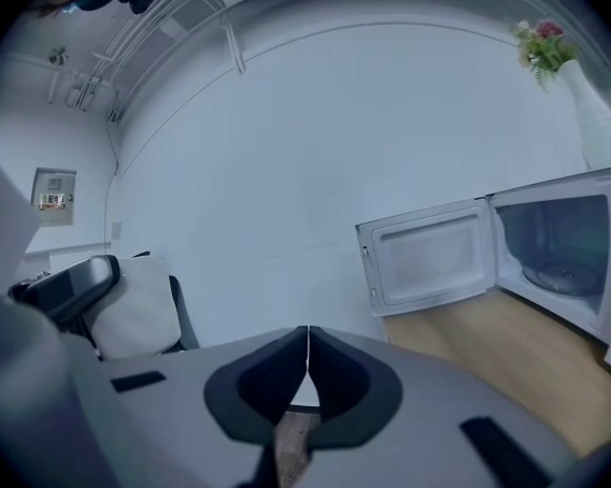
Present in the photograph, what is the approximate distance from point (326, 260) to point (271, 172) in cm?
44.5

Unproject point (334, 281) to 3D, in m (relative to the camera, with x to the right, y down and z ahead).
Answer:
(0.115, 0.150, 0.638)

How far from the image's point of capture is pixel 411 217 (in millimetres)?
347

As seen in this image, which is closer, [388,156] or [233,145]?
[388,156]

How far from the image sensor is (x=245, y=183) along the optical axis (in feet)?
2.311

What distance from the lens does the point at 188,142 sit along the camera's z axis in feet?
2.594

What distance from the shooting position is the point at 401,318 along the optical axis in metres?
0.363

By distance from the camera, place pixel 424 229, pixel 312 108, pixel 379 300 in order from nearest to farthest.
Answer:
pixel 424 229 → pixel 379 300 → pixel 312 108

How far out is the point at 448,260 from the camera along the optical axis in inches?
12.91

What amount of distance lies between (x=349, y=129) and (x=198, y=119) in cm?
91.7

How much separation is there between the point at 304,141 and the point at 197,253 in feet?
2.599

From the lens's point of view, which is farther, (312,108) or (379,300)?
(312,108)

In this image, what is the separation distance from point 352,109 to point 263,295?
0.916 meters

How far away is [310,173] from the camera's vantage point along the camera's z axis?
629 millimetres

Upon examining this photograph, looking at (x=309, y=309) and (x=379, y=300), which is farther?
(x=309, y=309)

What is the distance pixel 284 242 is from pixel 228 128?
0.684 metres

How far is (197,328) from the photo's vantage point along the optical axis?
880mm

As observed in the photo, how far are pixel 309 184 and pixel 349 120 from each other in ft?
1.058

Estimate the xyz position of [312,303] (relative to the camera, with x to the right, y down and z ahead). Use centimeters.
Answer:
(2.9, 25.6, 66.8)

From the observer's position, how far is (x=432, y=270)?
341 millimetres

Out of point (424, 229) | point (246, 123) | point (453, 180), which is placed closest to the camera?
point (424, 229)

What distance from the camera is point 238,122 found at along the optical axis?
69.5cm

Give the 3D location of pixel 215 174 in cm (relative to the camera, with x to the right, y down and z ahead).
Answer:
(-46.4, -35.9, 74.6)
